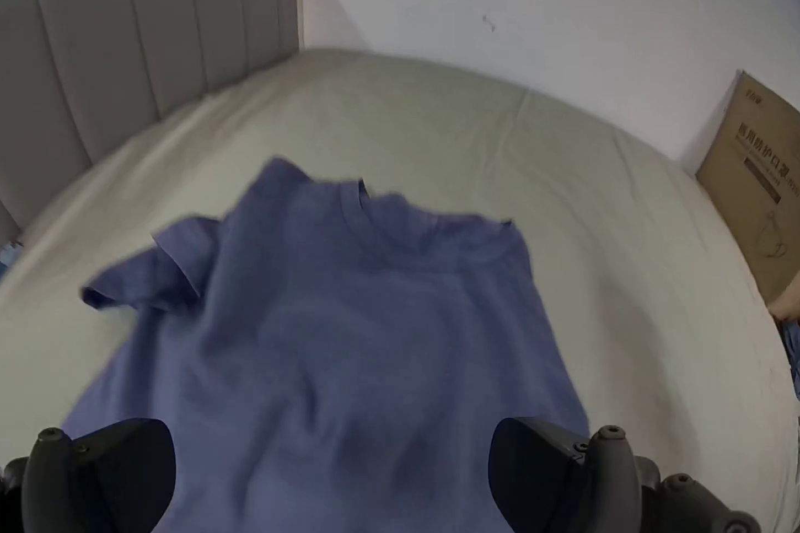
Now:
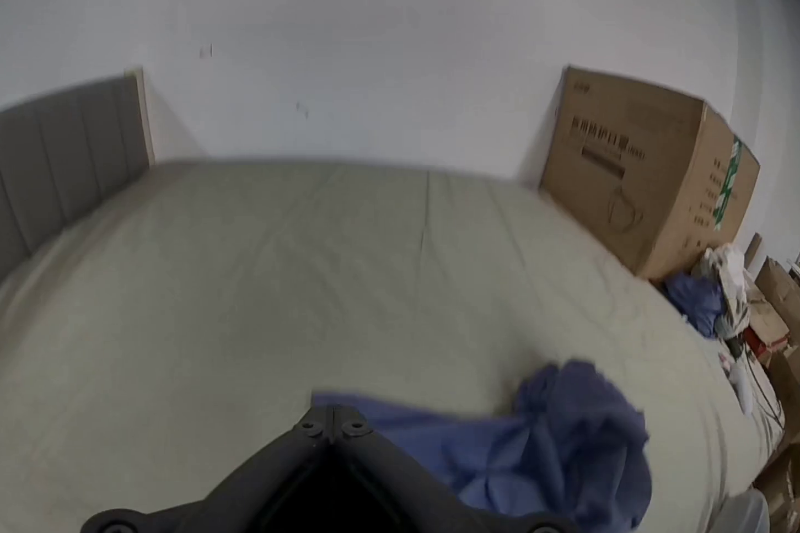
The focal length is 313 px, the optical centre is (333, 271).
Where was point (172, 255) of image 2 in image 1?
[386, 137]
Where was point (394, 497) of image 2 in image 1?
on the gripper
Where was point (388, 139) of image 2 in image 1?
[570, 79]
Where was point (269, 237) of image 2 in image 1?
[500, 146]
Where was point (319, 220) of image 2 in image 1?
[543, 144]
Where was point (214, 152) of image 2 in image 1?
[379, 47]
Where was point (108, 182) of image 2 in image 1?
[253, 57]
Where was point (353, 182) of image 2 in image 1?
[552, 113]
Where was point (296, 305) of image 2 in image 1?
[562, 234]
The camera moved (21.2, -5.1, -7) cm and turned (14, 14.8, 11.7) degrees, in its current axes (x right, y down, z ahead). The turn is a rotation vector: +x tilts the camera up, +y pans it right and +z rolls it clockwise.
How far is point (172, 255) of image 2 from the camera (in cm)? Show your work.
Same point in image 1: (386, 137)
Lens distortion: too large to triangulate
Depth ~ 48.8 cm
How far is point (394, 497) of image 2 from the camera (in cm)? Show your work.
Same point in image 1: it moves with the camera, so can't triangulate
Depth ~ 6.0 cm
